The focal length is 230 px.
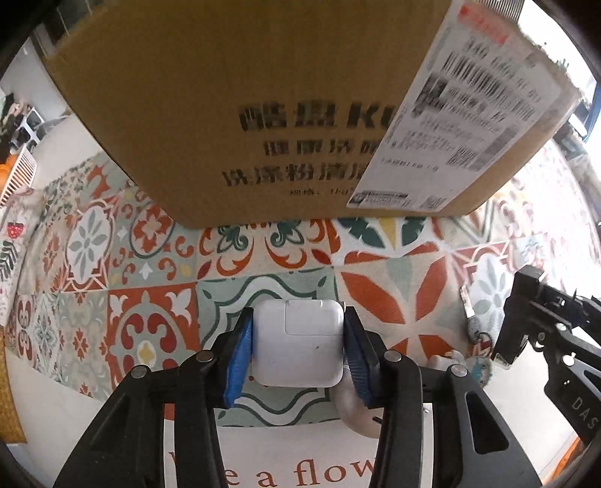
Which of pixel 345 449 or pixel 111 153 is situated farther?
pixel 345 449

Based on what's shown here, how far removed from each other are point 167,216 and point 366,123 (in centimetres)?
15.9

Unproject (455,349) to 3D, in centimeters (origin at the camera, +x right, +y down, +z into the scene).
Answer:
(11.2, 6.7, 12.6)

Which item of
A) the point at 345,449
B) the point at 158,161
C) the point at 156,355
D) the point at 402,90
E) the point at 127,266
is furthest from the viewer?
the point at 127,266

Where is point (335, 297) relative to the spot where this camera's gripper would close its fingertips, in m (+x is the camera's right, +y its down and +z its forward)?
(0.024, -0.008, 0.011)

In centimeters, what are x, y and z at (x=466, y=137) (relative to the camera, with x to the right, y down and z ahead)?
(7.6, -5.3, 7.4)

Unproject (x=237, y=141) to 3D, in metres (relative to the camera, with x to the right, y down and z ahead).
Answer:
(-0.024, -0.045, 0.082)

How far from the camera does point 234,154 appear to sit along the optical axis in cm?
8.8

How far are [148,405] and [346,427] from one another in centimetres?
11.8

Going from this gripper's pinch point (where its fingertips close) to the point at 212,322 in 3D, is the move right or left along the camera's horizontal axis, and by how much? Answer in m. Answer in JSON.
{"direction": "left", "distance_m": 0.055}

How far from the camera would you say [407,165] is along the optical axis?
98 mm

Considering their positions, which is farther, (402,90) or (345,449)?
(345,449)

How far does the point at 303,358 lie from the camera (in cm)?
10.1

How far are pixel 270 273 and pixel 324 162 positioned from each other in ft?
0.26

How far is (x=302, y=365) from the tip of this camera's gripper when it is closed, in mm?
34

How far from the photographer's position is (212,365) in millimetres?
72

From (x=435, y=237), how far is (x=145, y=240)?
0.23 m

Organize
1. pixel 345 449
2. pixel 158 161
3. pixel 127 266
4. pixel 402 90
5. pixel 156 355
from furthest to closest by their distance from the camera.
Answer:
pixel 127 266, pixel 156 355, pixel 345 449, pixel 158 161, pixel 402 90

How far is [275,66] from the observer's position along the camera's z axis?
0.169 feet

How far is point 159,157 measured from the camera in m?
0.08

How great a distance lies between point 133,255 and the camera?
153mm

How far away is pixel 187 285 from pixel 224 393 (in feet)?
0.33

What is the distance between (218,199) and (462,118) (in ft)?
0.42

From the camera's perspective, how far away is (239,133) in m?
0.08

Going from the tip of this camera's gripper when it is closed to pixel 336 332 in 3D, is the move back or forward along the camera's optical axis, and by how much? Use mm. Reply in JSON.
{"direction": "back", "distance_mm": 26}

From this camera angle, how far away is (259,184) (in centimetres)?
11.2
